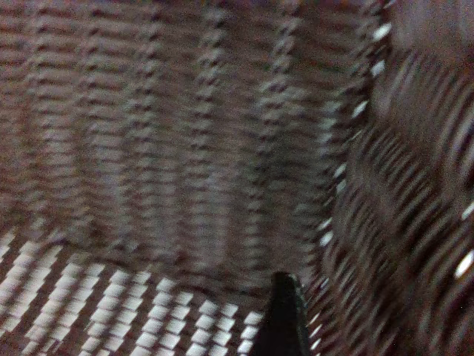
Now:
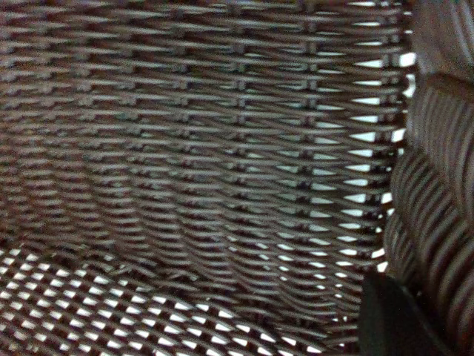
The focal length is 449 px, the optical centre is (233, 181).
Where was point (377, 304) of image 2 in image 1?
on the gripper
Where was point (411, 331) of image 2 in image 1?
on the gripper
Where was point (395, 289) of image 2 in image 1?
on the gripper
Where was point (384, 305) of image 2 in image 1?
on the gripper
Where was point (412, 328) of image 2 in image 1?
on the gripper
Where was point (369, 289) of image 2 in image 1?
on the gripper
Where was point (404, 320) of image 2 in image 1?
on the gripper
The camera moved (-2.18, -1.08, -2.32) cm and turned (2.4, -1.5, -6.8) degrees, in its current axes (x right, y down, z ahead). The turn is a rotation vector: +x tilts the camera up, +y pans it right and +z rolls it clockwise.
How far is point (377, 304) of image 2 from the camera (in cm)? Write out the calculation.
In image 1: it moves with the camera, so can't triangulate
Depth by eye ≈ 10.5 cm
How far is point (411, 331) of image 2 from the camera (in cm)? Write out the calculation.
In image 1: it moves with the camera, so can't triangulate
Depth by eye ≈ 9.3 cm
